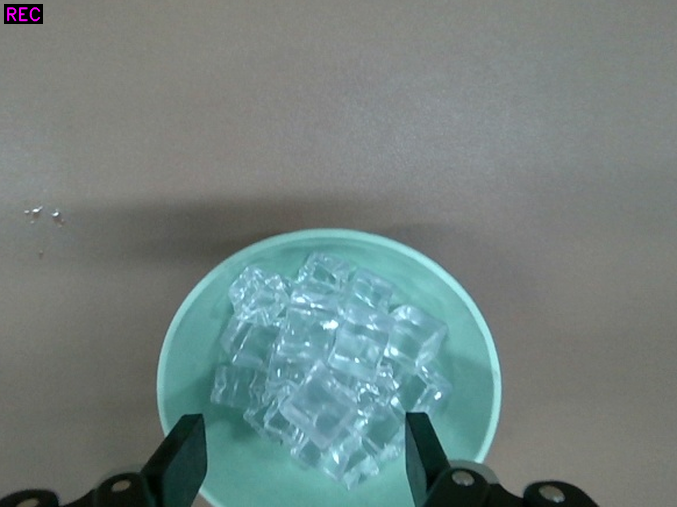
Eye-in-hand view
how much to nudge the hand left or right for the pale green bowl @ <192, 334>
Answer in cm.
Left by 5 centimetres
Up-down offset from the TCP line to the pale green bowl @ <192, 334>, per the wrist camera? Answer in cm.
Up by 3 centimetres
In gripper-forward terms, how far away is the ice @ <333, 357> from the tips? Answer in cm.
Around 4 centimetres
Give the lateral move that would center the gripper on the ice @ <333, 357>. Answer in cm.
Right by 1 centimetre
